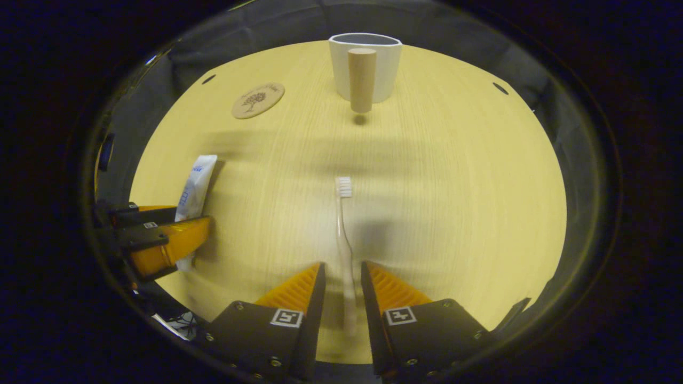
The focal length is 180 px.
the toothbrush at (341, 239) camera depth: 14.6 cm
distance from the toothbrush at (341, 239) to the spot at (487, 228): 16.3 cm
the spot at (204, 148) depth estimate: 18.5 cm
